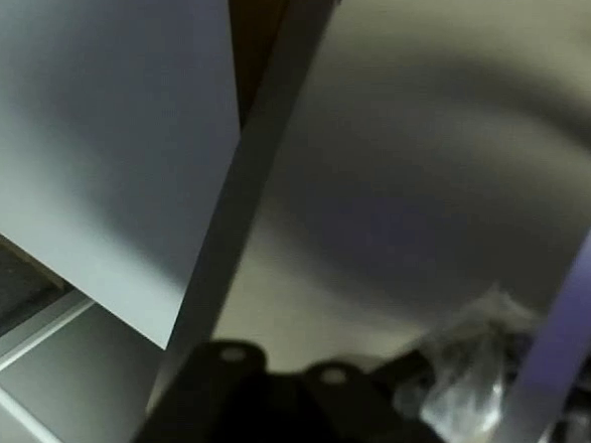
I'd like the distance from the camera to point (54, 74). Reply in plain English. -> Roughly 493 mm.
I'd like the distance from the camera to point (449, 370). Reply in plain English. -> Roughly 133 mm.
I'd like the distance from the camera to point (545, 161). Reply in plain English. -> Roughly 170 mm.
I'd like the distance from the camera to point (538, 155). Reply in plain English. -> Roughly 171 mm.
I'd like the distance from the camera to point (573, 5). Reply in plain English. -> Roughly 160 mm.
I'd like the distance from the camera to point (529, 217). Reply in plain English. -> Roughly 175 mm.
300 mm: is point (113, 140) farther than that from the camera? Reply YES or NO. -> YES.
